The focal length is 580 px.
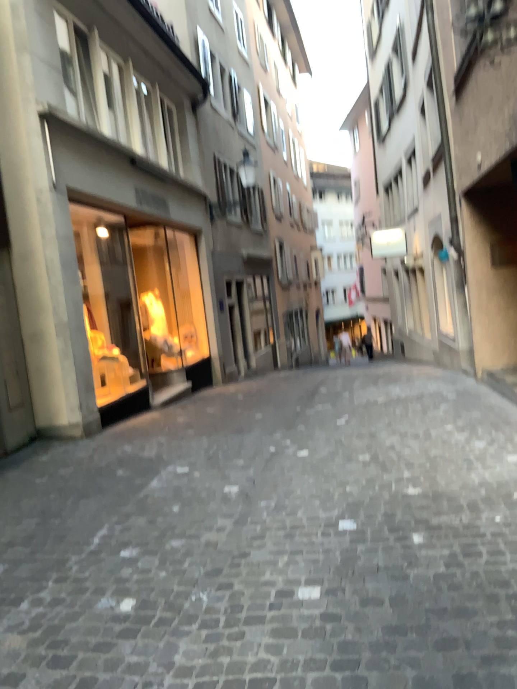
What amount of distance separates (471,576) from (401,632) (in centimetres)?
50

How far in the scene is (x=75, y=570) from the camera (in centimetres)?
300

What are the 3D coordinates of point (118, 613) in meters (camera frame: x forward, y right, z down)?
(2.57, -0.62, 1.23)

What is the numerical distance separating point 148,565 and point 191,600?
462mm

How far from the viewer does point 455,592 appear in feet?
7.82

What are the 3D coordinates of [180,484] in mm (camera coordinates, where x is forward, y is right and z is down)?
(4293, -572, 1098)

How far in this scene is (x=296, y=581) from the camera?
266 cm

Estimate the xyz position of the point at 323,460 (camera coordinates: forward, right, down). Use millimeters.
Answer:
(4566, 521, 976)

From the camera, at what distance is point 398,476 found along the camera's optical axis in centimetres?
392

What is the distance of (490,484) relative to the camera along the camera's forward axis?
3.55 metres

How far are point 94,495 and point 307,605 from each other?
220 centimetres

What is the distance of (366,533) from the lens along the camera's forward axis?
10.1ft

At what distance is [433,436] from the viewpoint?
479cm

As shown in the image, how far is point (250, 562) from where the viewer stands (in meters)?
2.91

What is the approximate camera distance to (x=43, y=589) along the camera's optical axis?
283 cm
